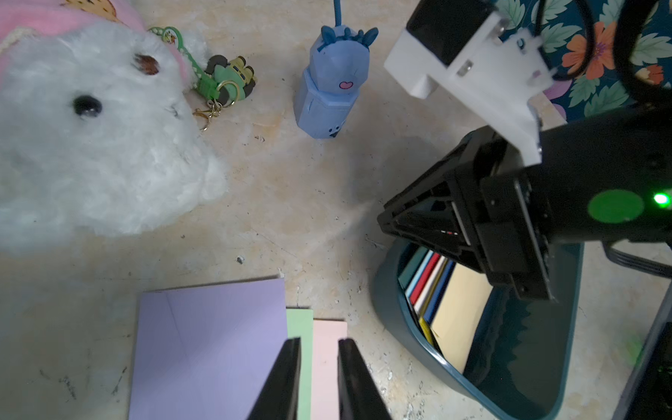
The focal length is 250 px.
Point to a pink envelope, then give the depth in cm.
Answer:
(327,355), 21.9 cm

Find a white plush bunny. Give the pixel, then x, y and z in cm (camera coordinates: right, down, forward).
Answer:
(71, 138), at (-13.6, -3.5, 12.1)

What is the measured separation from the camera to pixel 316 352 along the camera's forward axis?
0.711 ft

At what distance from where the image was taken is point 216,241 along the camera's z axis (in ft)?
0.725

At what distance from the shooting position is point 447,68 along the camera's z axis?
0.396 feet

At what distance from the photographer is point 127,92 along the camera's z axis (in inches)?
5.41

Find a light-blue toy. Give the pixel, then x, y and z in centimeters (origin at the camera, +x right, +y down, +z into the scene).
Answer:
(331, 83), at (-0.5, -11.1, 23.5)

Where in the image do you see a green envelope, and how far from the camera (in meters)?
(297,327), 0.218 meters

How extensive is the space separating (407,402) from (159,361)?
0.681 feet

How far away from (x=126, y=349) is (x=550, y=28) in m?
0.816

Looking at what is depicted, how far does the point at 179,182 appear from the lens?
0.167m

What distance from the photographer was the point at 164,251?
0.669ft

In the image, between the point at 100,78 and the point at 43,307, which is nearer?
the point at 100,78

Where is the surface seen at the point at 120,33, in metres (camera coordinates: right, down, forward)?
(-0.126, -0.096, 0.139)

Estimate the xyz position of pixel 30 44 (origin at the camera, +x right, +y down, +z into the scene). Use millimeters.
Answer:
(-163, -83, 124)

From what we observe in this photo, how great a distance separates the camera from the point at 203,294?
20.3 centimetres

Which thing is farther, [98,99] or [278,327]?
[278,327]

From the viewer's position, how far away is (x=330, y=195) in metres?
0.277

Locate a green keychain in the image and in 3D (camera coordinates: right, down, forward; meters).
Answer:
(223,76), at (-0.118, -0.130, 0.255)

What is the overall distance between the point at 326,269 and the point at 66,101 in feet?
0.689

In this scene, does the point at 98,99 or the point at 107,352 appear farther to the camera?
the point at 107,352

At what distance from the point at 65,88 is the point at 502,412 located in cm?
32.7

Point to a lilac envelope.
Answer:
(207, 352)
